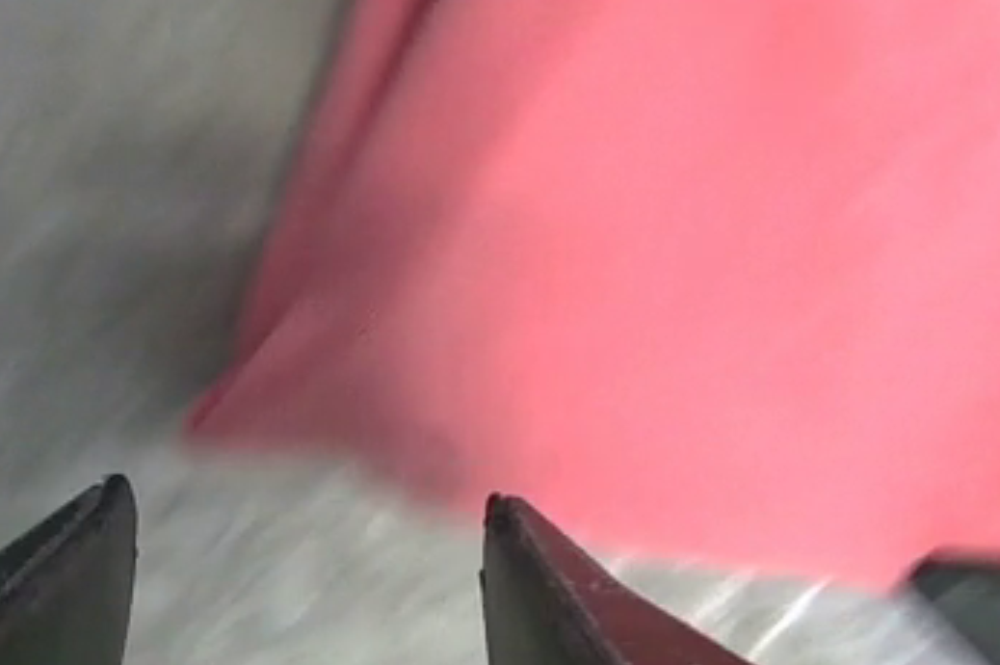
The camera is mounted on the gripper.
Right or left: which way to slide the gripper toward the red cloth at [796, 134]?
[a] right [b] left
a

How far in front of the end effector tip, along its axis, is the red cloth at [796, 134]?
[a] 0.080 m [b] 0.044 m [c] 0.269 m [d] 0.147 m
a

